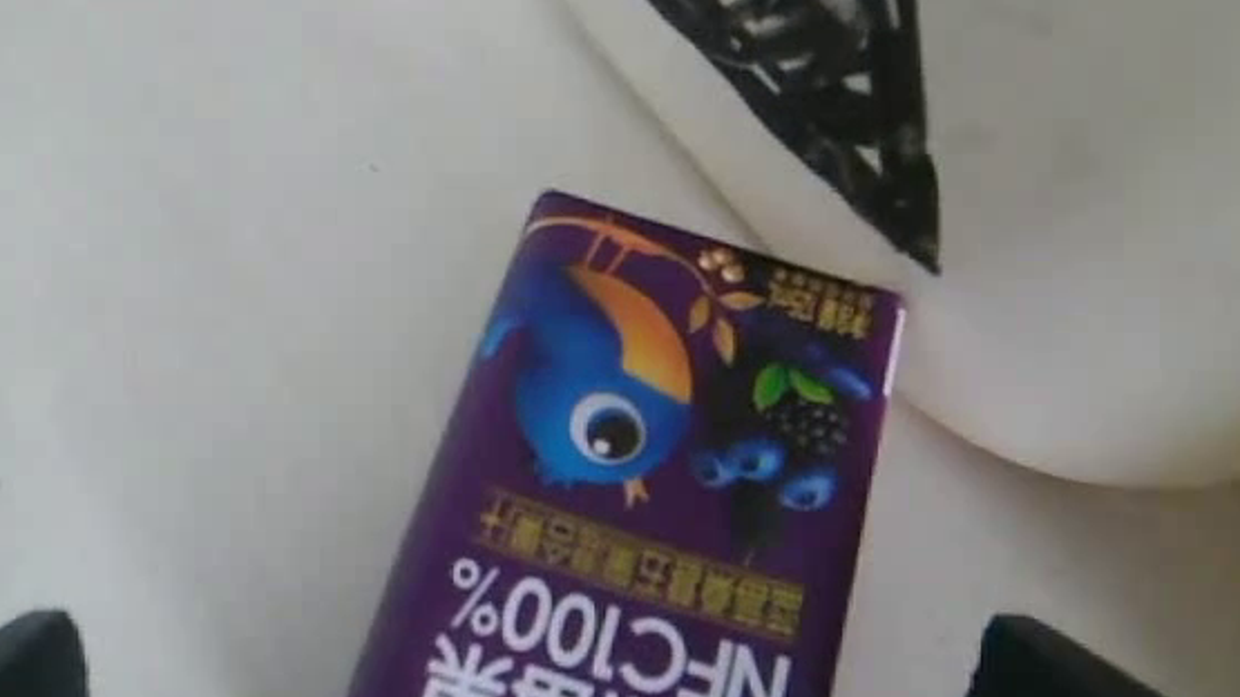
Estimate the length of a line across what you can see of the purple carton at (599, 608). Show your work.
Real size ≈ 4.8 cm
Opposite edges: (402, 549), (831, 679)
Size in the image = sqrt((831 - 402)^2 + (679 - 549)^2) = 448 px
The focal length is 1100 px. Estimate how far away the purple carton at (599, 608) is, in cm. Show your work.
Distance = focal length * real size / size in the image = 1100 * 4.8 / 448 = 11.8 cm
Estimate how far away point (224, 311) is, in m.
0.16
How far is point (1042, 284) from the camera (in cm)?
12.3
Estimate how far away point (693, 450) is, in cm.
12.5
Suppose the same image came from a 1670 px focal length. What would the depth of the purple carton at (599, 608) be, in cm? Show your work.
Distance = focal length * real size / size in the image = 1670 * 4.8 / 448 = 17.9 cm
